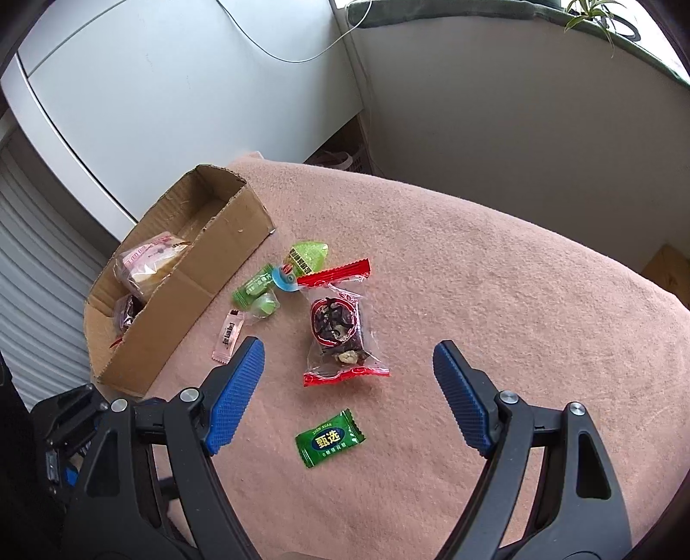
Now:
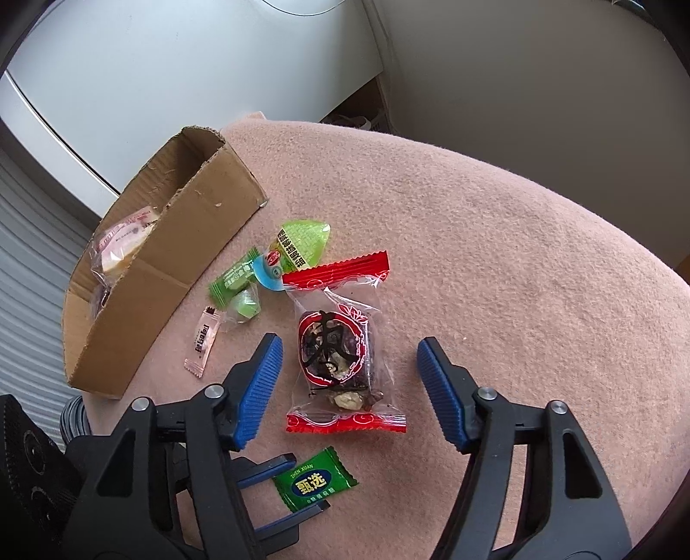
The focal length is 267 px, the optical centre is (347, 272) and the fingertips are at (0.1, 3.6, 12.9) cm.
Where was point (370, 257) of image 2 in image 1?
[357, 263]
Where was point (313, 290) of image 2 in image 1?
[319, 287]
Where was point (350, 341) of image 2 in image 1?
[347, 316]
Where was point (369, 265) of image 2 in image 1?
[356, 268]
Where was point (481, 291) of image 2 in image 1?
[436, 283]
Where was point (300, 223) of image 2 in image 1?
[306, 244]
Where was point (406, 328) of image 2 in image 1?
[384, 311]
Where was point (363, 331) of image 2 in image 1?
[355, 308]
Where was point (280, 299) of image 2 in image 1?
[293, 298]
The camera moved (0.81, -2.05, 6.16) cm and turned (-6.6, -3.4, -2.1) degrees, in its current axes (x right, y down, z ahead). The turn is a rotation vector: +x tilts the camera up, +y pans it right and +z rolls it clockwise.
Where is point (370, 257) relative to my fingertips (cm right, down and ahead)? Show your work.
Match in image 1: (357, 263)
Lens distortion: small
With the camera's turn undone = (357, 263) rotated by (6.6, 3.4, 2.1) degrees = (374, 233)
Parallax in y = 233 - 257 = -24 px
Pixels from centre = 233 - 272 = -39 px
Depth = (focal length × move down - pixels from centre × move ahead) / parallax = (267 × (-2.05) - (-39) × 6.16) / (-24) = (-547.35 - (-240.24)) / (-24) = -307.11 / (-24) = 12.8 cm
Right of the camera = (x - centre x) × depth / focal length = (370 - 347) × 12.8 / 267 = 1.1 cm
Down from the camera = (y - centre y) × depth / focal length = (257 - 272) × 12.8 / 267 = -0.7 cm
From the fingertips = (right, down, depth) - fingertips = (1.1, -0.7, 12.8) - (0.1, 3.6, 12.9) = (1.0, -4.3, -0.1) cm
Would closing now pinch that exact spot? no
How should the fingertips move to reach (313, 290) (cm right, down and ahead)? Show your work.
Match in image 1: (319, 287)
Lens distortion: small
With the camera's turn undone = (319, 287) rotated by (6.6, 3.4, 2.1) degrees = (335, 255)
Parallax in y = 255 - 290 = -35 px
Pixels from centre = 255 - 272 = -17 px
Depth = (focal length × move down - pixels from centre × move ahead) / parallax = (267 × (-2.05) - (-17) × 6.16) / (-35) = (-547.35 - (-104.72)) / (-35) = -442.63 / (-35) = 12.6 cm
Right of the camera = (x - centre x) × depth / focal length = (313 - 347) × 12.6 / 267 = -1.6 cm
Down from the camera = (y - centre y) × depth / focal length = (290 - 272) × 12.6 / 267 = 0.8 cm
From the fingertips = (right, down, depth) - fingertips = (-1.6, 0.8, 12.6) - (0.1, 3.6, 12.9) = (-1.7, -2.8, -0.3) cm
Would closing now pinch that exact spot? no
